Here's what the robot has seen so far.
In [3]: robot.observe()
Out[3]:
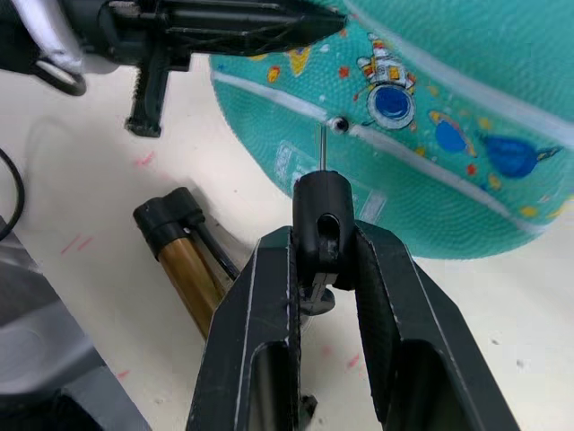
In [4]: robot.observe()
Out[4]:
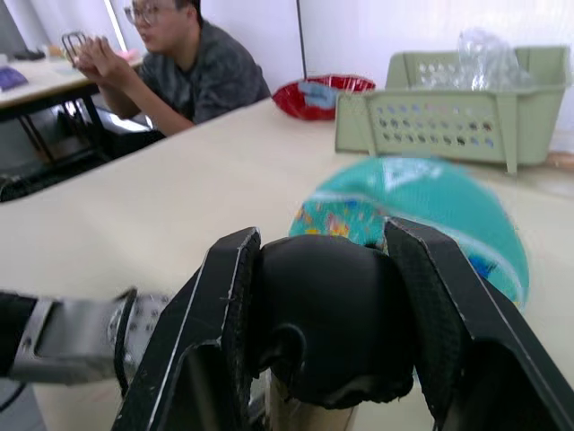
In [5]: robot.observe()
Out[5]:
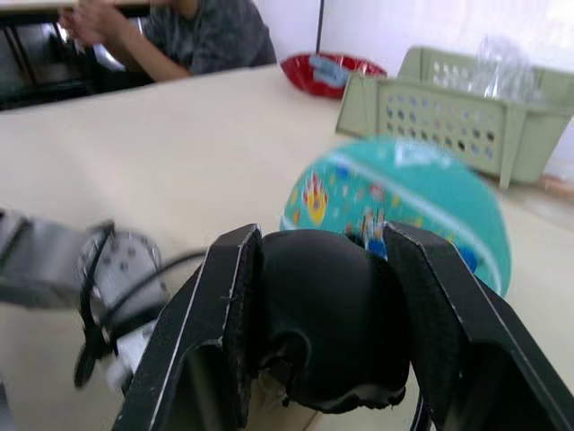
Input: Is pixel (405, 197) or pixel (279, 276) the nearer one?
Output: pixel (279, 276)
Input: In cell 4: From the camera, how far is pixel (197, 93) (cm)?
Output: I'd say 108.5 centimeters.
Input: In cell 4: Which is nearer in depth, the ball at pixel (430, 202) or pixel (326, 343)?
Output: Closer: pixel (326, 343)
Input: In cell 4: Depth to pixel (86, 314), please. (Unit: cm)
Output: Somewhere near 27.7 centimeters.
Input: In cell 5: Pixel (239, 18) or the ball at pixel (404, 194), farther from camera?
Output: Pixel (239, 18), by depth.
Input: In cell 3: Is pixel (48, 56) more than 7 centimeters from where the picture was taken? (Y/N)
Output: Y.
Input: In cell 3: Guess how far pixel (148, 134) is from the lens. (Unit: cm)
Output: 15.8 centimeters.
